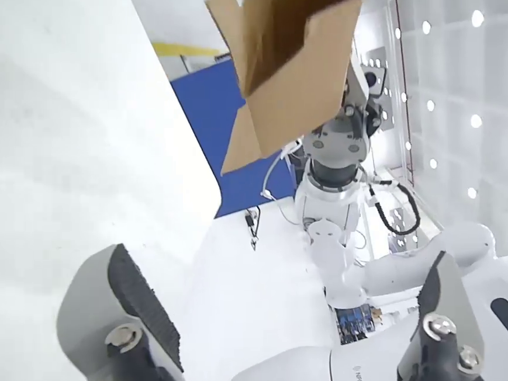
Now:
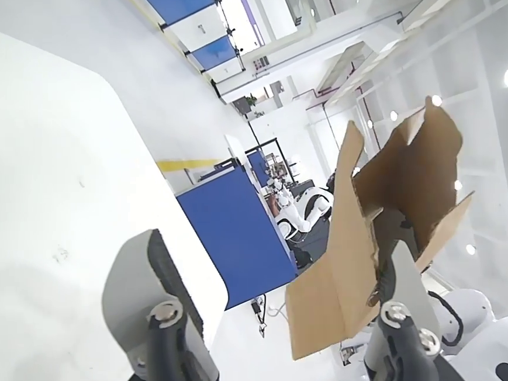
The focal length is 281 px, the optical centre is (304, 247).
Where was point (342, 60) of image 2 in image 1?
out of view
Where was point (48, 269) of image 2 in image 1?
[5, 125]
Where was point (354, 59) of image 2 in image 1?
out of view
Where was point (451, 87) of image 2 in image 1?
[497, 4]
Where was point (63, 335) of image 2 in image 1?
[25, 205]
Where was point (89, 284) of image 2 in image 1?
[58, 152]
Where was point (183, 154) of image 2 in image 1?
[180, 38]
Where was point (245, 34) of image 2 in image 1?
out of view
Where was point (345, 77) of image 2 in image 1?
out of view
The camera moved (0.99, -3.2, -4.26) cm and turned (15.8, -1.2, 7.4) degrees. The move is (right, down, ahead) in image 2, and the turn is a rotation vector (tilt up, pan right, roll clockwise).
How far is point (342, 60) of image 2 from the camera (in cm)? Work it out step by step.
Same point in image 1: out of view, so can't triangulate
Depth ≈ 706.2 cm
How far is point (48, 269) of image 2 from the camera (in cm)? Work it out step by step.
Same point in image 1: (5, 125)
Lens distortion: too large to triangulate
Depth ≈ 29.5 cm
